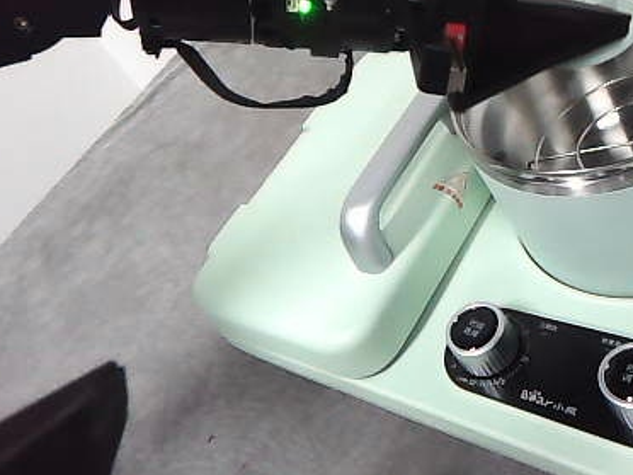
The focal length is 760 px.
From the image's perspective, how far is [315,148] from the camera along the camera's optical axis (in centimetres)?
55.9

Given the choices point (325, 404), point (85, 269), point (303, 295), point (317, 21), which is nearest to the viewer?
point (317, 21)

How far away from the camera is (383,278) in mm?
432

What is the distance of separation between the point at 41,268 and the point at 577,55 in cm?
67.7

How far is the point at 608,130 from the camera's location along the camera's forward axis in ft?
1.247

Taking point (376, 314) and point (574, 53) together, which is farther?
point (376, 314)

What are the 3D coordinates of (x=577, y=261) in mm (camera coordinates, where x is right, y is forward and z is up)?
(129, 370, -12)

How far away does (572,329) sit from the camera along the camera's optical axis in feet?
1.244

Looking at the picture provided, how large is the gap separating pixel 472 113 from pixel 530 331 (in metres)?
0.118

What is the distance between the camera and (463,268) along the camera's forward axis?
1.471ft

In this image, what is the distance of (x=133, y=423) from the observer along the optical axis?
61.4cm

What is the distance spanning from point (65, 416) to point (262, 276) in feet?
1.269

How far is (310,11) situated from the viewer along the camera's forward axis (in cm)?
30.9

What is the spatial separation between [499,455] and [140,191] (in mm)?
552

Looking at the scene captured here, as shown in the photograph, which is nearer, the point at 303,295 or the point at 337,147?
the point at 303,295

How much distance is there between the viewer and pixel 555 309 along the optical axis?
0.396 metres

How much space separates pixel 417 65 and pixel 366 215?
11.9 centimetres

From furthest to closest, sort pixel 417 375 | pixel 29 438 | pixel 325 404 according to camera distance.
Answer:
1. pixel 325 404
2. pixel 417 375
3. pixel 29 438

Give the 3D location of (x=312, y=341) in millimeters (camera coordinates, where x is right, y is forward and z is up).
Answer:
(-2, 440, -59)

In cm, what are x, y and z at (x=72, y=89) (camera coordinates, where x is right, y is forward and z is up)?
(-51.6, 168.6, 31.7)

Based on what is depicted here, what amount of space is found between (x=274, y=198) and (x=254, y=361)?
12.7cm

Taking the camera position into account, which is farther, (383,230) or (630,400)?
(383,230)

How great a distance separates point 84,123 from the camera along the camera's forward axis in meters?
1.713
